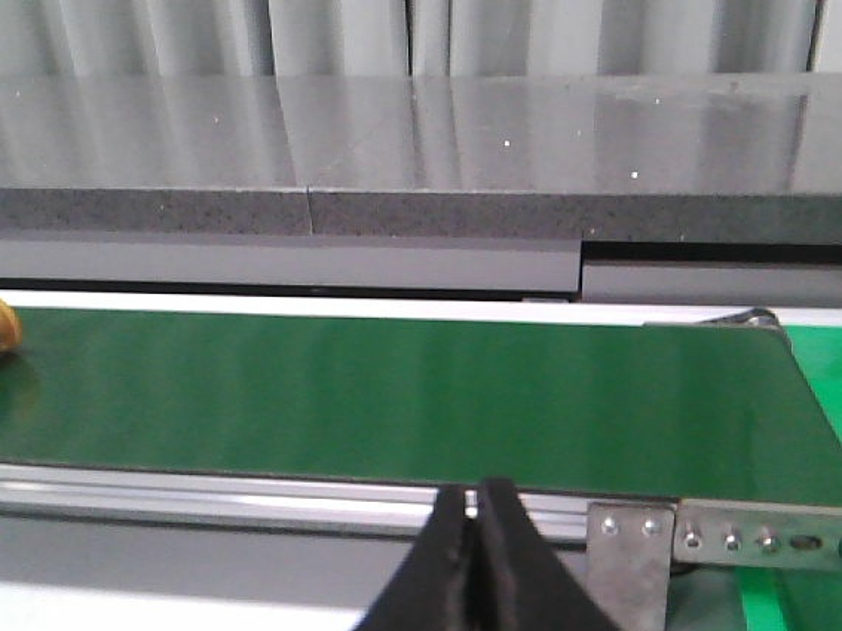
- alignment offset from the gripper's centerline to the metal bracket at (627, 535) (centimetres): right 5.9, down 10.4
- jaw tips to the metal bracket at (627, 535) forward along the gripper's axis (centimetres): 14.8
